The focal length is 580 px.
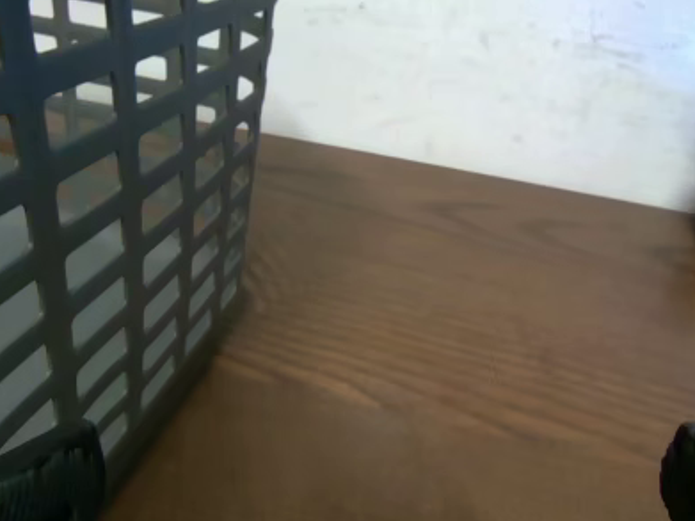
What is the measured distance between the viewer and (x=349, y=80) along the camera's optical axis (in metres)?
0.591

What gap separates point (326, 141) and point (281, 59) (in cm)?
9.6

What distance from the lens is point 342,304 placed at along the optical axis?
1.296 feet

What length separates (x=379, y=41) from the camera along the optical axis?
56.3cm

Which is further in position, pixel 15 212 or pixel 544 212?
pixel 544 212

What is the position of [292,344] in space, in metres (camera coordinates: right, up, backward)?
(-0.033, -0.051, -0.359)

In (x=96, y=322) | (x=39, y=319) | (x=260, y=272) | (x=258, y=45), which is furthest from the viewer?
(x=260, y=272)

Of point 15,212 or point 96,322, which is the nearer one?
point 15,212

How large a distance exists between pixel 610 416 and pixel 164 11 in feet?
1.007

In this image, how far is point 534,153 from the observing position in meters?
0.580

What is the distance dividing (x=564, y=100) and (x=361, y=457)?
1.356 ft

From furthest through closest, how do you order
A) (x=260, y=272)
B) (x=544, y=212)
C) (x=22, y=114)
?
(x=544, y=212), (x=260, y=272), (x=22, y=114)

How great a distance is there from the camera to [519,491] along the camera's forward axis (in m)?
0.283

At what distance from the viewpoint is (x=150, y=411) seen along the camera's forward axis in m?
0.261

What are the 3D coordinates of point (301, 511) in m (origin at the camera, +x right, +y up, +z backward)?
(-0.021, -0.114, -0.266)

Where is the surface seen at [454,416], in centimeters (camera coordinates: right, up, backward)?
(5.9, -8.7, -31.9)

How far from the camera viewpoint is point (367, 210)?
1.666 ft

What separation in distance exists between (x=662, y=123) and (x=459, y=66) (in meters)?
0.202

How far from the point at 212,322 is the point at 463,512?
0.505 ft

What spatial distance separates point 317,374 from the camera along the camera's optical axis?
33.9 cm

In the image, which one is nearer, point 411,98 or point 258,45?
point 258,45

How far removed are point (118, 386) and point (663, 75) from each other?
20.64 inches

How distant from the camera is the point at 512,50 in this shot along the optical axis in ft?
1.759
